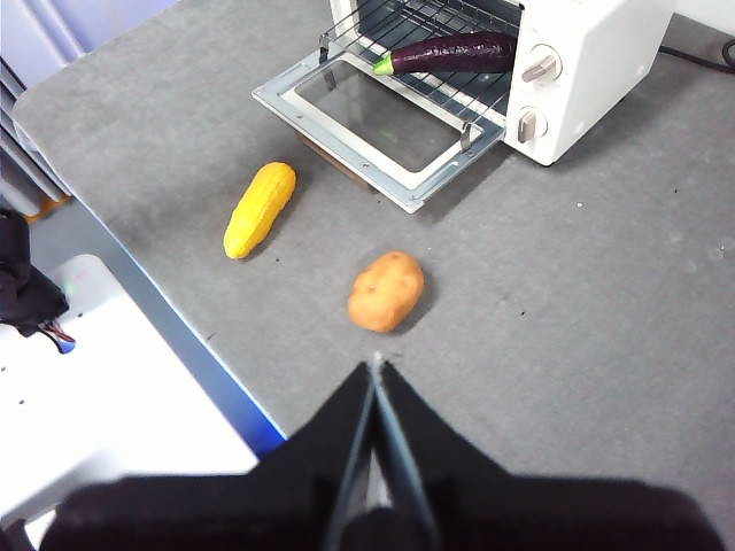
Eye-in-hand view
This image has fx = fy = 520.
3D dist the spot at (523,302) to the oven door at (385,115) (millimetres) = 320
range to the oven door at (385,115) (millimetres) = 692
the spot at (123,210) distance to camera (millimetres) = 643
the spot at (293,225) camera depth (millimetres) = 611
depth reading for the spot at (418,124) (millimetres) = 678
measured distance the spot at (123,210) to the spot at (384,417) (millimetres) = 632
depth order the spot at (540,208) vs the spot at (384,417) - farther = spot at (540,208)
